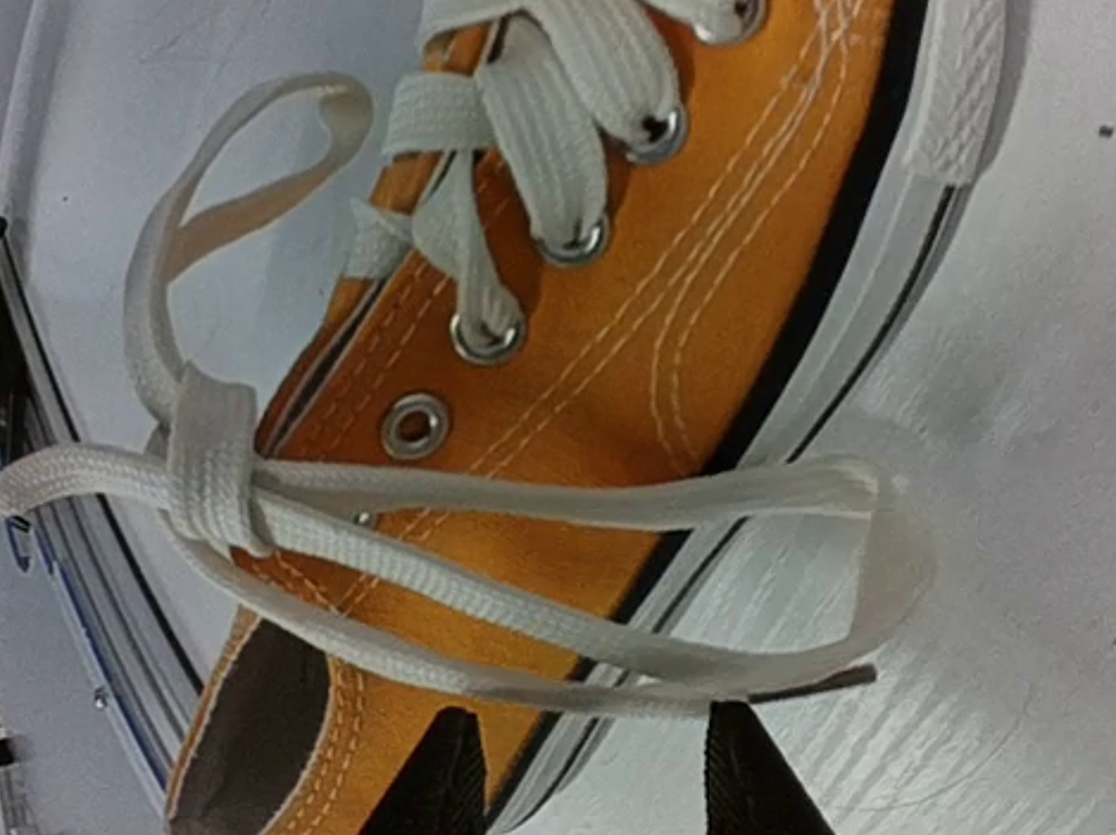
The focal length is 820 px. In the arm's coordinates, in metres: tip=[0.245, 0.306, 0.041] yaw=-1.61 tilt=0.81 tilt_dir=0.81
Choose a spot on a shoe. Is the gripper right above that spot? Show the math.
Shoe: pixel (653, 220)
Going straight down, the gripper lands at: (777, 633)
Error right in the picture ≈ 0.002 m
Error up in the picture ≈ 0.064 m
Picture right, in the arm's axes = (cos(yaw), sin(yaw)) = (cos(-1.61), sin(-1.61)) = (-0.039, -0.999)
Picture up, in the arm's axes = (-sin(yaw), cos(yaw)) = (0.999, -0.039)
Move = error right · picture right + error up · picture up = 0.002 · (-0.039, -0.999) + 0.064 · (0.999, -0.039) = (0.064, -0.004) m
Goal = tip + move = (0.245, 0.306) + (0.064, -0.004) = (0.309, 0.302) m
Distance to move = √(0.064² + (-0.004)²) = 0.064 m
Lined up (within 0.02 m)? 0.064 ≥ 0.02, so no
